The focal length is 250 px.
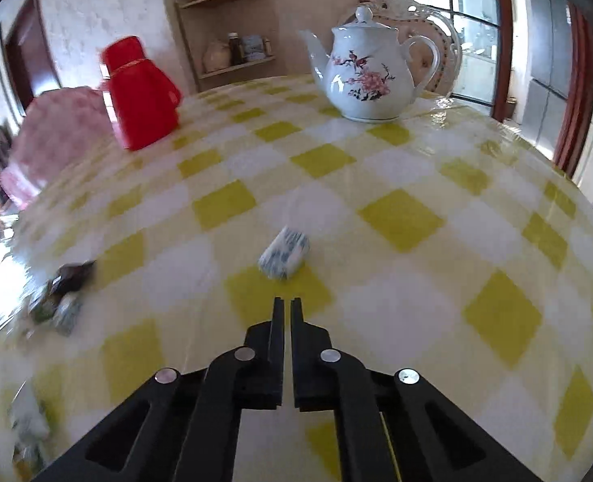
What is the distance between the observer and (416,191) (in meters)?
0.20

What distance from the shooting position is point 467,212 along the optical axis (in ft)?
0.58

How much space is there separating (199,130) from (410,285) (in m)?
0.40

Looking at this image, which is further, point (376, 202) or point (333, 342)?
point (376, 202)

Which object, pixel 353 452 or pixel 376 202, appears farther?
pixel 376 202

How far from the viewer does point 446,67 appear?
657 mm

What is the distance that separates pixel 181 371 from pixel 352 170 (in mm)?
221

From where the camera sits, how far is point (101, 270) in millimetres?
187

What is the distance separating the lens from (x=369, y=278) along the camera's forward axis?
15.1 centimetres

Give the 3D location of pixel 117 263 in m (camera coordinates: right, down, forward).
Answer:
(-0.167, 0.021, 0.189)

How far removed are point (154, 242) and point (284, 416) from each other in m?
0.18

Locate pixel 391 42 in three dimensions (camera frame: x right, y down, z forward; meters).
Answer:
(0.122, -0.247, 0.220)

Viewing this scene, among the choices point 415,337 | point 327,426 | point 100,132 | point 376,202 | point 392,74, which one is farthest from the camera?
point 100,132

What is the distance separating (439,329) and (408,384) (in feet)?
0.24

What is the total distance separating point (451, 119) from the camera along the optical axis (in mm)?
314

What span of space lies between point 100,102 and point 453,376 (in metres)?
1.41

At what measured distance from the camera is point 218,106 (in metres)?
0.48

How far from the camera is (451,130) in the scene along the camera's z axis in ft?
0.94

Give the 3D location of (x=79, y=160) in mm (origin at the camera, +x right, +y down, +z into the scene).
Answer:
(-647, -245, 507)

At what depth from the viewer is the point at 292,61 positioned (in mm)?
969

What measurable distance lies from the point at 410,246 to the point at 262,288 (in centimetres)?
10.5

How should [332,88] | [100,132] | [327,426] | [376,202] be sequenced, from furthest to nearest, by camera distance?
[100,132], [332,88], [376,202], [327,426]
